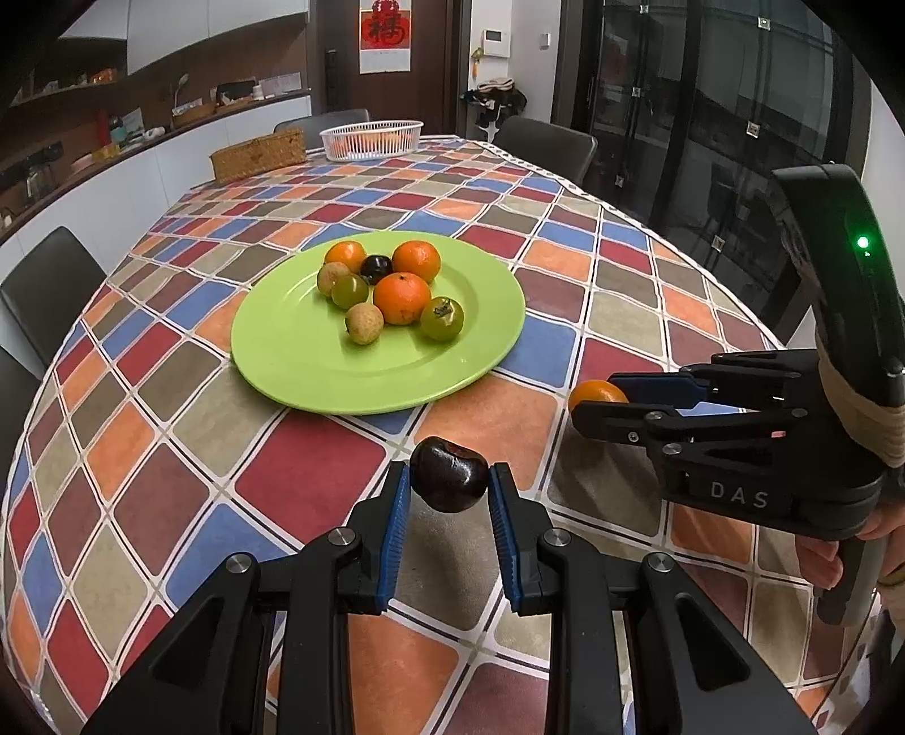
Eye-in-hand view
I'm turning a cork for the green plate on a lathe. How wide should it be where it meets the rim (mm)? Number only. 194
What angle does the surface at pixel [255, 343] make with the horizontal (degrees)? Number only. 16
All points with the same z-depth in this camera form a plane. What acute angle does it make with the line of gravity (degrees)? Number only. 46
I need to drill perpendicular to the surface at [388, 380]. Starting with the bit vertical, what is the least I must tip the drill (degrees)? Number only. 20
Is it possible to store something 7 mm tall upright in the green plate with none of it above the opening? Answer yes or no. Yes
